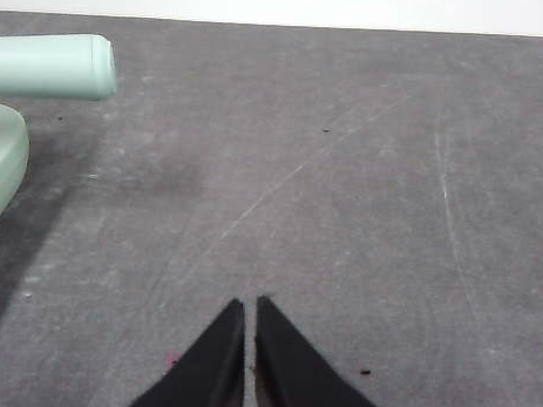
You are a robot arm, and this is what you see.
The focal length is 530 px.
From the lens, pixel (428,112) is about 495 millimeters away.
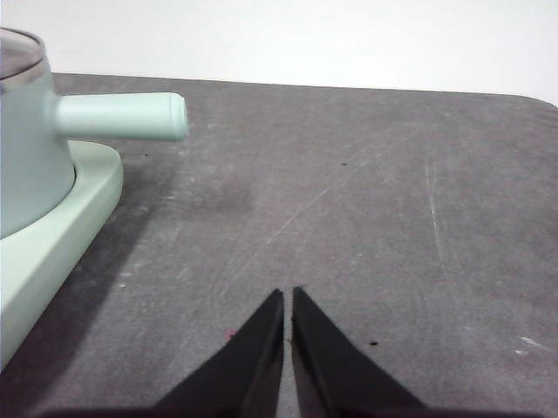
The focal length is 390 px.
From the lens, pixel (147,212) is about 354 millimeters away.
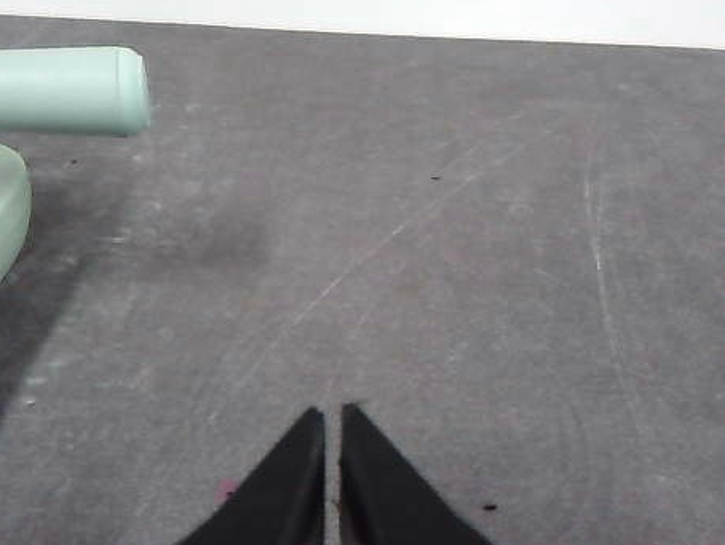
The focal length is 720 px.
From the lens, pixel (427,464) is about 267 millimeters away.
